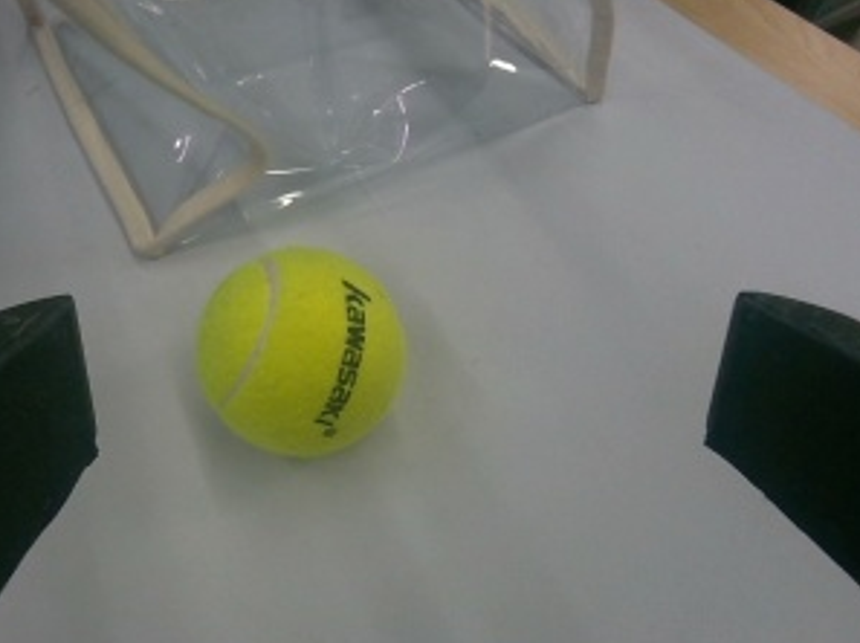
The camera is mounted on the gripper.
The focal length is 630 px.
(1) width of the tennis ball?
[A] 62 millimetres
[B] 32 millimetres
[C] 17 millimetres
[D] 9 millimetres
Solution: [A] 62 millimetres
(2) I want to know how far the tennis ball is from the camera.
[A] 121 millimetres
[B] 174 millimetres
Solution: [B] 174 millimetres
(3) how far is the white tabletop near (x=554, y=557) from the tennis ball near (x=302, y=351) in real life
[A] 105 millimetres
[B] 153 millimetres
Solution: [A] 105 millimetres
